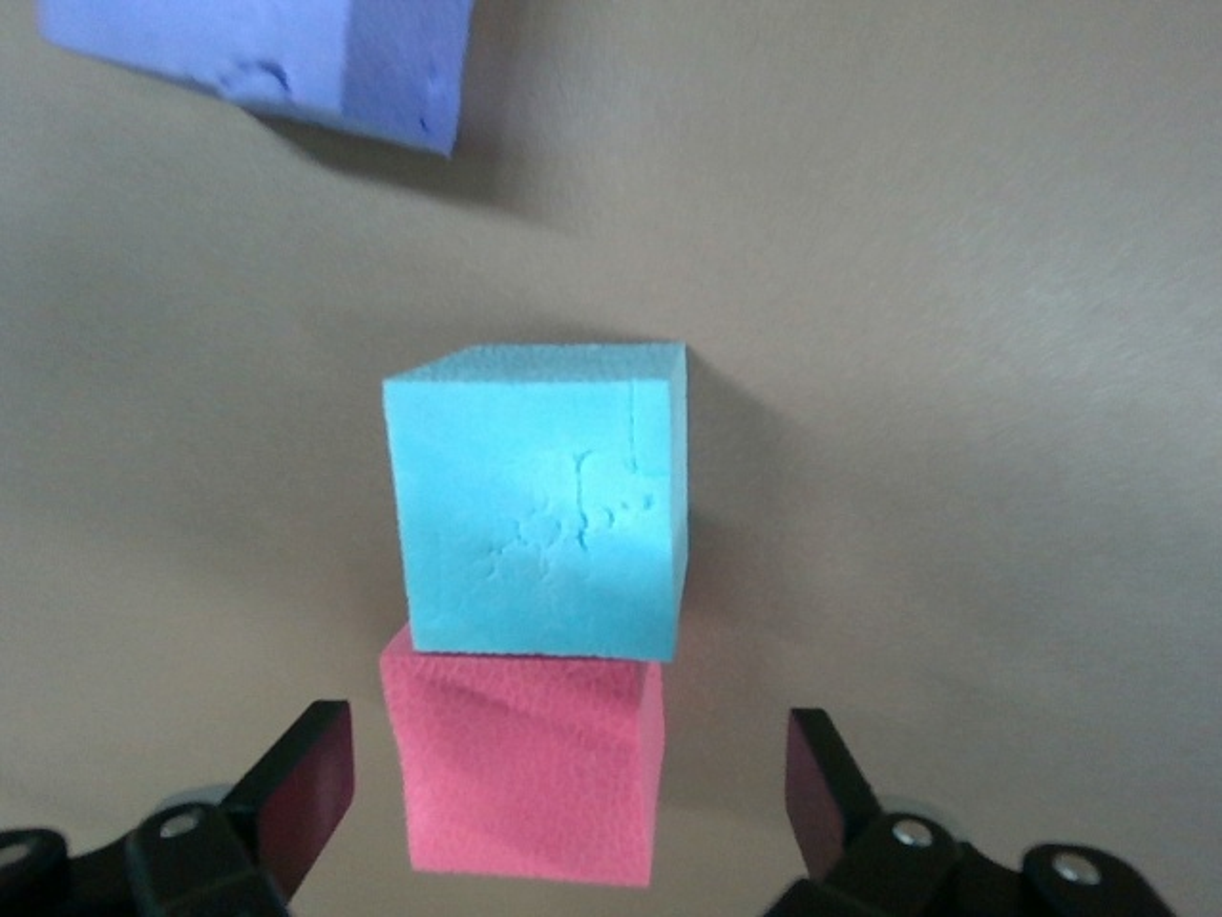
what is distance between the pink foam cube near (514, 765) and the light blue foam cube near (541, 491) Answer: 7 centimeters
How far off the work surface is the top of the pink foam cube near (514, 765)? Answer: 6 centimeters
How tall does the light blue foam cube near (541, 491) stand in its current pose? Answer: 6 centimeters
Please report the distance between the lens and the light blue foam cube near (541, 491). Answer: 15 centimeters
